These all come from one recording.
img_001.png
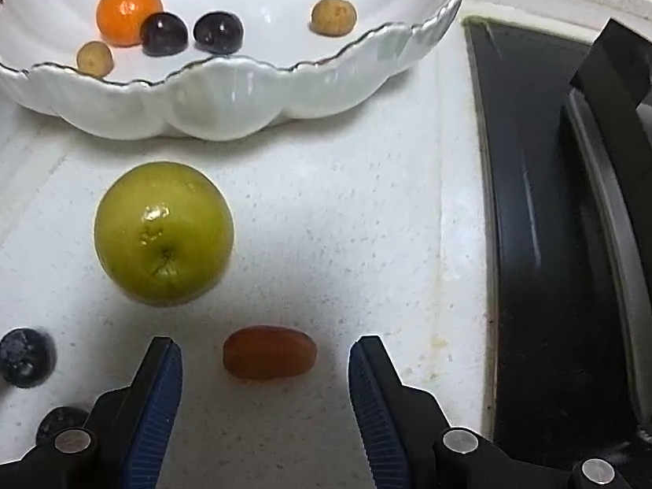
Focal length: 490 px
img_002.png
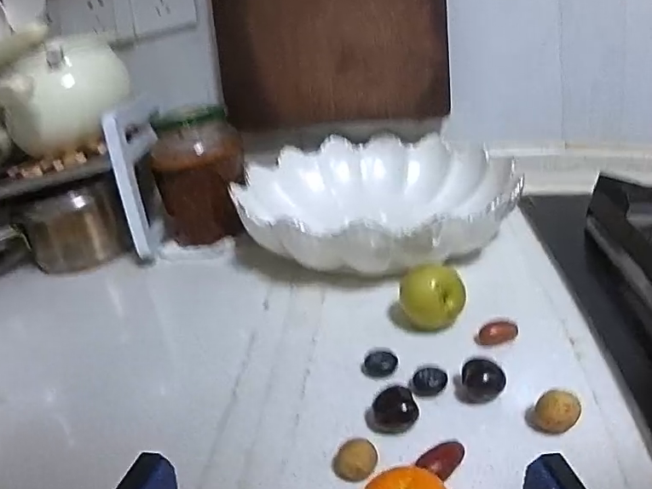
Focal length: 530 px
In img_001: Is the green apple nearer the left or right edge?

Left.

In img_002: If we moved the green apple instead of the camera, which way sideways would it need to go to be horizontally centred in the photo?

Left.

